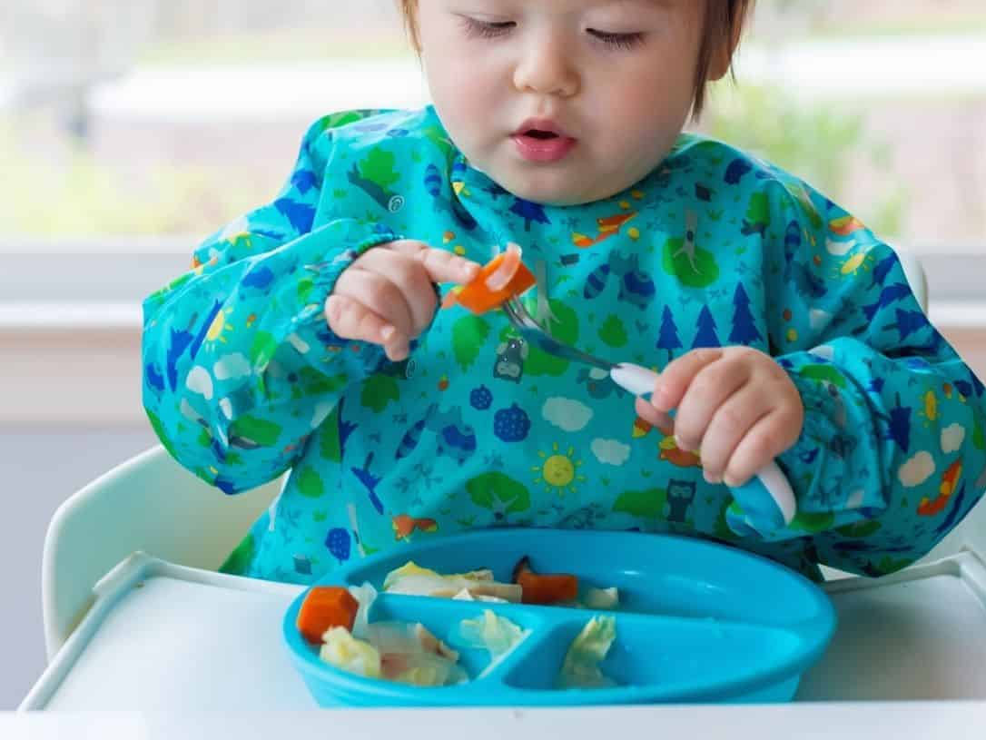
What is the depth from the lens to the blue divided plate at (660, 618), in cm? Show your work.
Edge pixels: (282, 621), (834, 621)
Real size across the line of sight ≈ 26.8 cm
Apparent size = 834 - 282 = 552 px
Focal length ≈ 1640 px
Distance from the camera = focal length · real size / apparent size = 1640 · 26.8 / 552 = 79.6 cm
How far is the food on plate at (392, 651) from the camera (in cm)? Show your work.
Edge pixels: (318, 652), (466, 674)
Real size across the line of sight ≈ 6.9 cm
Apparent size = √((466 - 318)² + (674 - 652)²) = 150 px
Distance from the camera = focal length · real size / apparent size = 1640 · 6.9 / 150 = 75.4 cm
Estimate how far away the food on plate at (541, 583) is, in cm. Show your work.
Edge pixels: (513, 574), (576, 597)
Real size across the line of sight ≈ 3.6 cm
Apparent size = √((576 - 513)² + (597 - 574)²) = 67 px
Distance from the camera = focal length · real size / apparent size = 1640 · 3.6 / 67 = 88.1 cm
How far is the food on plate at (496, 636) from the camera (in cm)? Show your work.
Edge pixels: (461, 621), (505, 656)
Real size across the line of sight ≈ 2.7 cm
Apparent size = √((505 - 461)² + (656 - 621)²) = 56 px
Distance from the camera = focal length · real size / apparent size = 1640 · 2.7 / 56 = 79.1 cm
